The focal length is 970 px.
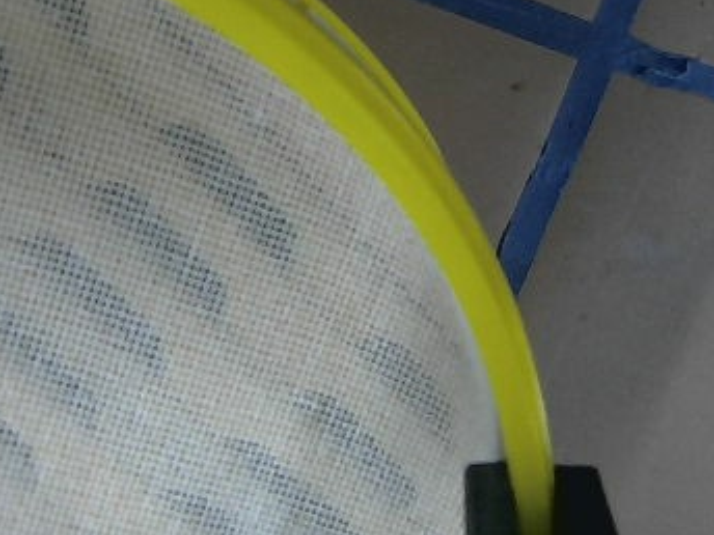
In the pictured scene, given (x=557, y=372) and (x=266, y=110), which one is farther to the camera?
(x=557, y=372)

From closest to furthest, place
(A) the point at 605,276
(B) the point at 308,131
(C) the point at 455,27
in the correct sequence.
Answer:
(B) the point at 308,131 < (C) the point at 455,27 < (A) the point at 605,276

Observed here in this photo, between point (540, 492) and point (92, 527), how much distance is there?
80 mm

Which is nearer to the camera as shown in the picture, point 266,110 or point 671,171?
point 266,110

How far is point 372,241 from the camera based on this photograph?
0.153 m

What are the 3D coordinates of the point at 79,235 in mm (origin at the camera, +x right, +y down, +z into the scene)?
(-44, -5, 159)

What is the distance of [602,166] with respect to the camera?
0.816ft

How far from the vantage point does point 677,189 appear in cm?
25.2

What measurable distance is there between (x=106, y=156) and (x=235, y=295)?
30 mm

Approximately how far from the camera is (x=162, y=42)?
145 millimetres

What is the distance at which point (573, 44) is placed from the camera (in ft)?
0.778

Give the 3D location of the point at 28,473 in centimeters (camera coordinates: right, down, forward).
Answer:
(-5.5, 3.4, 17.4)

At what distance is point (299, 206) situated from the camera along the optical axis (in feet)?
0.503

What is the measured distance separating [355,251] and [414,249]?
0.010 meters

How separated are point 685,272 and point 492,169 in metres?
0.063

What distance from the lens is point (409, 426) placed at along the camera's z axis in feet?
0.547

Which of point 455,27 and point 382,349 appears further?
point 455,27

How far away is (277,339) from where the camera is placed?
16.4 centimetres

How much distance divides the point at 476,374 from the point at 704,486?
171mm

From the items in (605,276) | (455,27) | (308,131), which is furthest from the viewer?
(605,276)

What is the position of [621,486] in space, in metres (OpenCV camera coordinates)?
(0.077, 0.064, 0.283)

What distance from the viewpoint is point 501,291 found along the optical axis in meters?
0.135

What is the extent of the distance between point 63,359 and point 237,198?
41mm
